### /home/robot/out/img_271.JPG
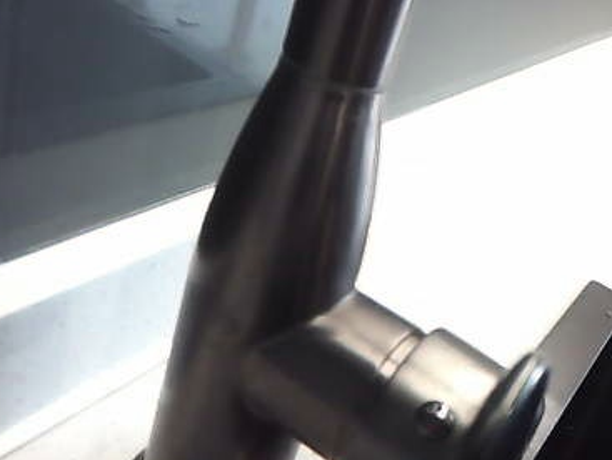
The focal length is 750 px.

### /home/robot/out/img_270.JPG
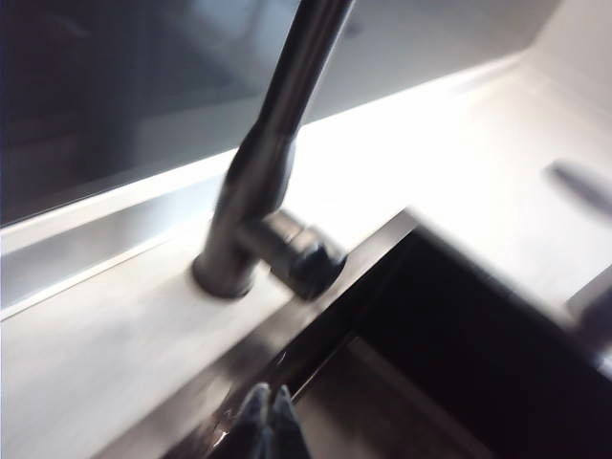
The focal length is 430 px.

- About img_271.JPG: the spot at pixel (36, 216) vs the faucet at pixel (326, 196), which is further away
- The spot at pixel (36, 216) lies farther out.
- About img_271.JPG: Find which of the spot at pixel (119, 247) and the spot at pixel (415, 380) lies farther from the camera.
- Looks like the spot at pixel (119, 247).
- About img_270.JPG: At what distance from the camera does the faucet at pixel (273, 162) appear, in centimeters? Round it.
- Somewhere near 25 centimeters.
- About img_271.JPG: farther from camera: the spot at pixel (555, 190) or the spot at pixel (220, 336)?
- The spot at pixel (555, 190) is deeper.
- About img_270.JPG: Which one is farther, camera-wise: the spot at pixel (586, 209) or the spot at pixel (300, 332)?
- I think the spot at pixel (586, 209).
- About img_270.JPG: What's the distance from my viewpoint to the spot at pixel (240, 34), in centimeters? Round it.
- Roughly 29 centimeters.
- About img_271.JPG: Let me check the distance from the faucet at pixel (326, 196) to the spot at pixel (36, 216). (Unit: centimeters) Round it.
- I get 10 centimeters.
